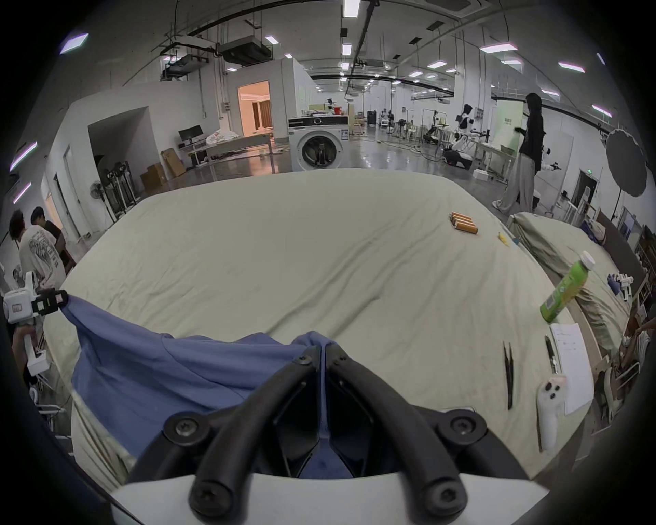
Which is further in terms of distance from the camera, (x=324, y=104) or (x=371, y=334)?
(x=324, y=104)

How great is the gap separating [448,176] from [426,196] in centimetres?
307.7

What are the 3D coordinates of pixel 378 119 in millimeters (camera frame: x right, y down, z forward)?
(1825, -5267, 5721)

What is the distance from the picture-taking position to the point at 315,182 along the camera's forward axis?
74.4 cm

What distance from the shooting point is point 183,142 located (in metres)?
3.902

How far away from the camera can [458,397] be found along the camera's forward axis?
182 mm

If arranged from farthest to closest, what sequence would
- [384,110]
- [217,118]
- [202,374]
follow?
[384,110] > [217,118] > [202,374]

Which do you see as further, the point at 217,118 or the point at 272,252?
the point at 217,118

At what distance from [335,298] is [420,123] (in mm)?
8105

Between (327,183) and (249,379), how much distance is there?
716 millimetres

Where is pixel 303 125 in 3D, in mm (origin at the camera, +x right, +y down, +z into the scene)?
(-236, -1295, 1528)

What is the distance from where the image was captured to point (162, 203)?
78.4 centimetres

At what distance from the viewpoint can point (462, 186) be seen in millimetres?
2411

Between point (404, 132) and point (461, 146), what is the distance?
3.438m

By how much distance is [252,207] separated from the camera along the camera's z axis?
599mm

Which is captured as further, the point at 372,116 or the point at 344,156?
the point at 372,116

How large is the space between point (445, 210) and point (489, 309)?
39.3 cm

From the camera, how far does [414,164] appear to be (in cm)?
324.4

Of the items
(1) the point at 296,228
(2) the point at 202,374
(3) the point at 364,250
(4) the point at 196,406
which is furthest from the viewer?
(1) the point at 296,228

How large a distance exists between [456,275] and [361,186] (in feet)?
1.612

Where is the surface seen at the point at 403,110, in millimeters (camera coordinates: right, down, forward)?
(2738, -5564, 5315)

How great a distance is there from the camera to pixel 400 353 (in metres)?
0.244

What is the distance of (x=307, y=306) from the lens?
314 millimetres
